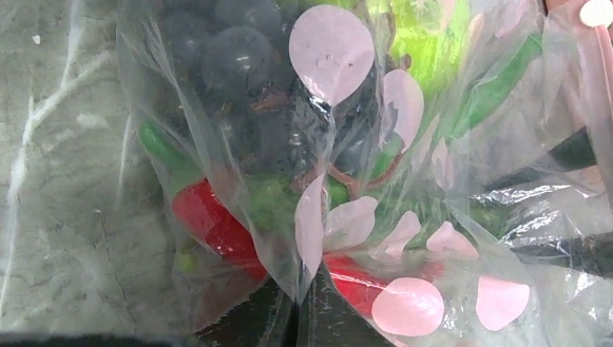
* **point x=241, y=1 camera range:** 13 centimeters
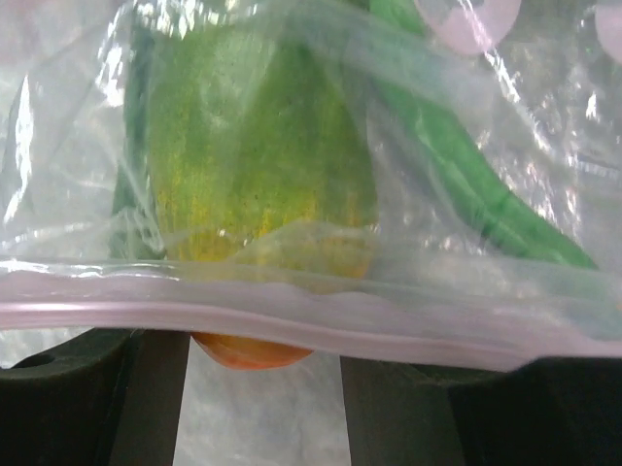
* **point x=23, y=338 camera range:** 22 centimeters
